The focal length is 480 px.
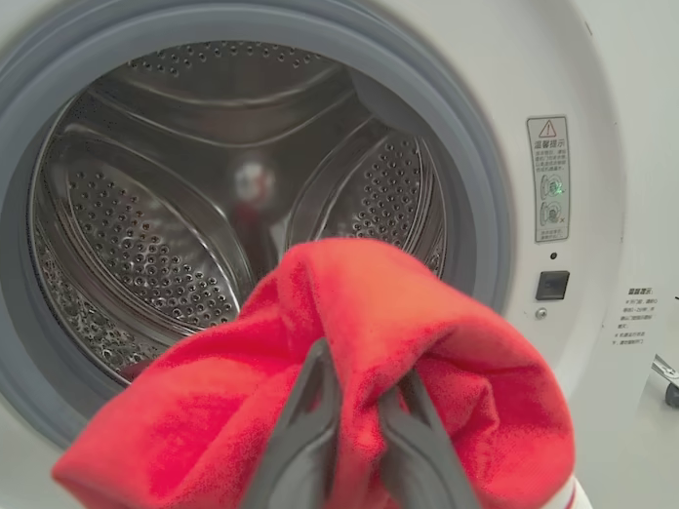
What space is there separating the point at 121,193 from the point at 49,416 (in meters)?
0.38

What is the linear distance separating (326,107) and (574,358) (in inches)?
15.20

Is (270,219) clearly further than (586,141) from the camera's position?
Yes

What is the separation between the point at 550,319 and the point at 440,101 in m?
0.17

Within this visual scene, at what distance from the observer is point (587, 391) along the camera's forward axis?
0.33 meters

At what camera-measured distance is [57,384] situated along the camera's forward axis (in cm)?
28.5

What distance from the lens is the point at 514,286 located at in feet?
1.01

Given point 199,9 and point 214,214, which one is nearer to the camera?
point 199,9

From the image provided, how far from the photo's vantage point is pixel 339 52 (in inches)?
9.54

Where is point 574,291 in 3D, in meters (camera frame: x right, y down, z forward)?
(0.159, 0.025, 0.313)

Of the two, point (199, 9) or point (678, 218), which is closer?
point (199, 9)

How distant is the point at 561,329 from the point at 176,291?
0.48 m

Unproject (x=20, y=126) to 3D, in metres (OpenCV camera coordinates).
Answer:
(-0.150, -0.060, 0.238)

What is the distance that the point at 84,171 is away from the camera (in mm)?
588

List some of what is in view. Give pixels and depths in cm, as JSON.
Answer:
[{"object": "shiny perforated metal drum", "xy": [135, 244], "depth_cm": 62.4}]

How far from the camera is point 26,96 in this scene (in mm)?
235

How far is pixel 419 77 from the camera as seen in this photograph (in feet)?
0.82

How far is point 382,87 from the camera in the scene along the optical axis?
0.27 metres
